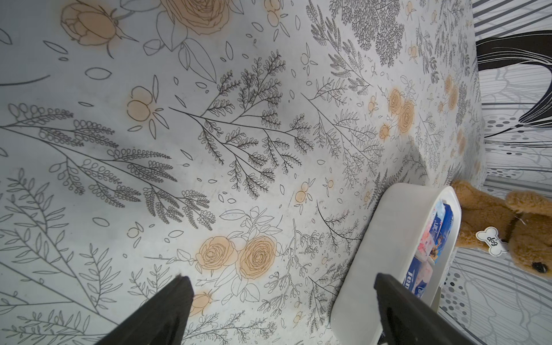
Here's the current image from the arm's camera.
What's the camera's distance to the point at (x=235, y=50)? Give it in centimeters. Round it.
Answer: Its depth is about 13cm.
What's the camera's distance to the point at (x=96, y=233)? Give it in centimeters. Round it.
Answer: Its depth is about 11cm.
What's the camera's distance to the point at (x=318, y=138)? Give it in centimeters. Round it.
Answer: Its depth is about 19cm.
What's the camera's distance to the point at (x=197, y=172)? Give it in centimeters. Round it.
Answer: Its depth is about 13cm.
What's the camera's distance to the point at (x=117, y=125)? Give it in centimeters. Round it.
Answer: Its depth is about 10cm.
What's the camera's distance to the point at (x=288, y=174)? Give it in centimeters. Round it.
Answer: Its depth is about 18cm.
